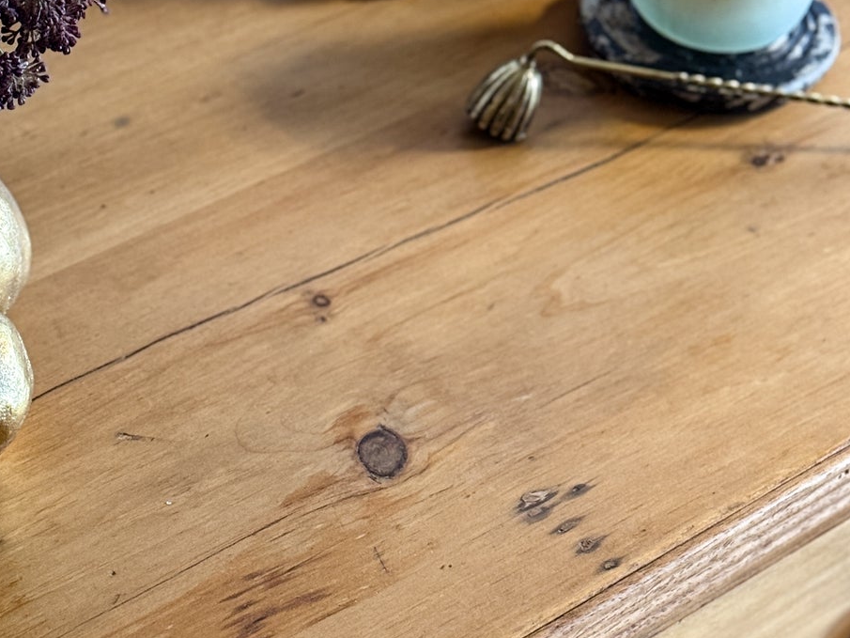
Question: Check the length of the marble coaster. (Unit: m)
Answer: ~0.102 m

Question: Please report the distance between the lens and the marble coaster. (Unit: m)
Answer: ~1.061 m

